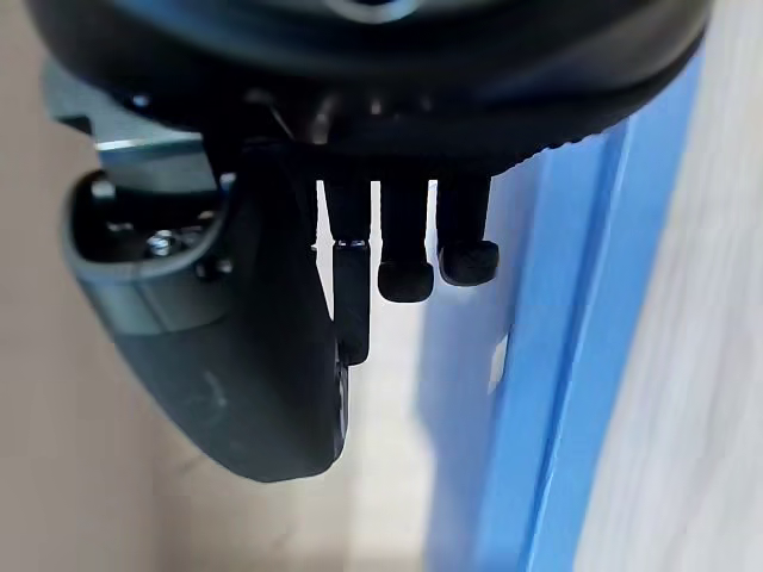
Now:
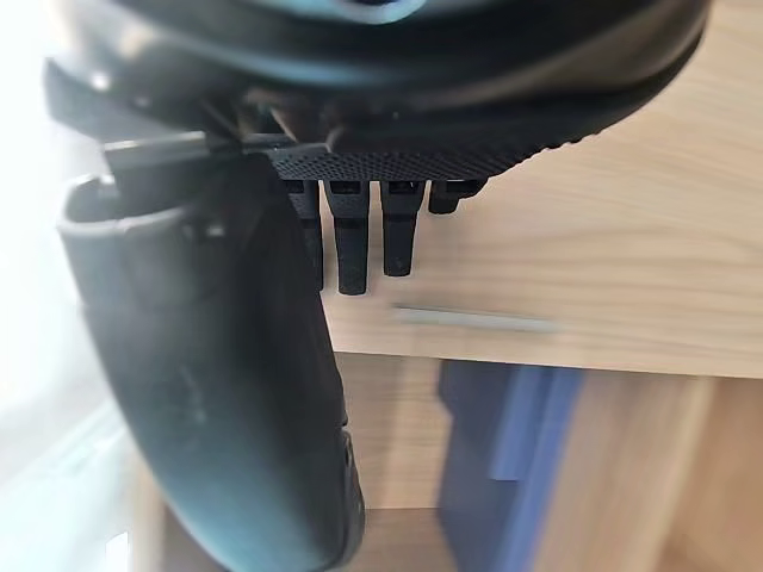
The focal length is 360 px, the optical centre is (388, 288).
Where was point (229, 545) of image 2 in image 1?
moved
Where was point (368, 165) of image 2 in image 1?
on the gripper
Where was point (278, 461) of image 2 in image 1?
on the gripper
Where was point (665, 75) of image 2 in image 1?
on the gripper
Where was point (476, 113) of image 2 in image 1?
on the gripper
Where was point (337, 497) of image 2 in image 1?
on the gripper
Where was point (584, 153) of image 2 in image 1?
out of view
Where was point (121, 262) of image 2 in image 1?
moved
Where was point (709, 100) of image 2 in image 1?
out of view
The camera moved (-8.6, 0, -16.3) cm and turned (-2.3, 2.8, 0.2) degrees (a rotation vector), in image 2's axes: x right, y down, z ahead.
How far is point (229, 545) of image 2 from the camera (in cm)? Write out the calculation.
Match in image 1: it moved, so can't triangulate
Estimated depth ≈ 6.5 cm
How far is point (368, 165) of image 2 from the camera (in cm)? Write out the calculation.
Match in image 1: it moves with the camera, so can't triangulate
Estimated depth ≈ 7.1 cm
